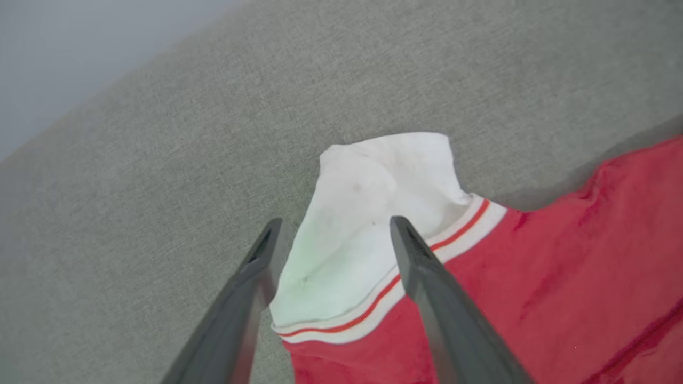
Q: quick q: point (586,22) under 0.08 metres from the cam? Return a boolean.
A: false
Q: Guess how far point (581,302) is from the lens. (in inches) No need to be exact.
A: 6 inches
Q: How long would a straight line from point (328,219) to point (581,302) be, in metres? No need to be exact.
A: 0.16 metres
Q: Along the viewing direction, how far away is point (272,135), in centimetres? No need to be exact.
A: 18 centimetres
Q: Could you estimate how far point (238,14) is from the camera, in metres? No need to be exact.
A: 0.19 metres
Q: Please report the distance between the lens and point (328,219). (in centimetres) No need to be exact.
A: 16 centimetres
